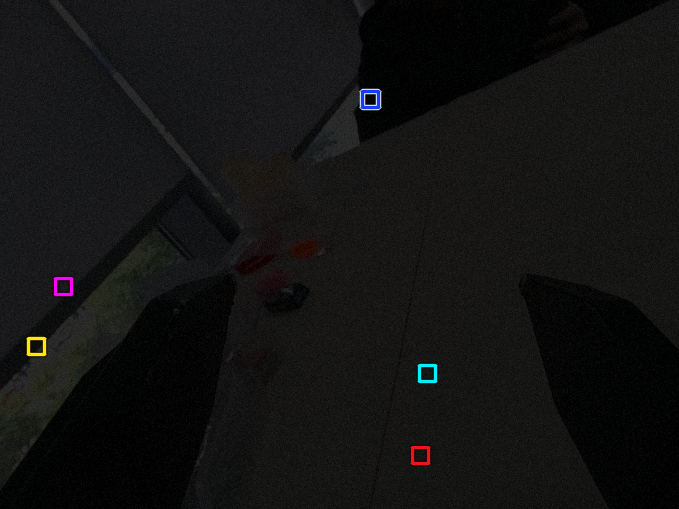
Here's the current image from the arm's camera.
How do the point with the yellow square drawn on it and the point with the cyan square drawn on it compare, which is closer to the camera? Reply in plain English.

The point with the cyan square drawn on it.

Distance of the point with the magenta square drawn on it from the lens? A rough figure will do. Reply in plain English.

Estimated at 71 cm.

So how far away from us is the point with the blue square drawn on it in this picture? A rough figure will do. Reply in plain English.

Maybe 99 cm.

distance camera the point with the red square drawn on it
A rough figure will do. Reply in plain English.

It's 25 cm away.

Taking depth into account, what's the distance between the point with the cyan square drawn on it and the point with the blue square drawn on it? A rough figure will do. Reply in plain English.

It's about 84 cm.

